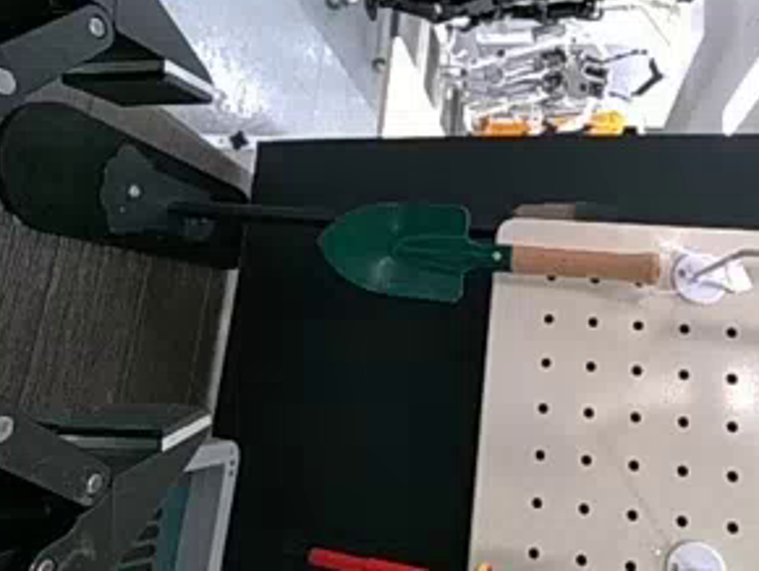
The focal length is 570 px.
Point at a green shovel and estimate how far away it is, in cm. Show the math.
Location: (409, 250)
Edge pixels: (323, 254), (655, 254)
Apparent size = 655 - 323 = 332 px
Actual size ≈ 21.0 cm
Depth = focal length × actual size / apparent size = 570 × 21.0 / 332 = 36.1 cm
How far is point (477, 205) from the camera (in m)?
0.495
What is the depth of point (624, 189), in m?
0.470
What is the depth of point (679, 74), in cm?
381.4
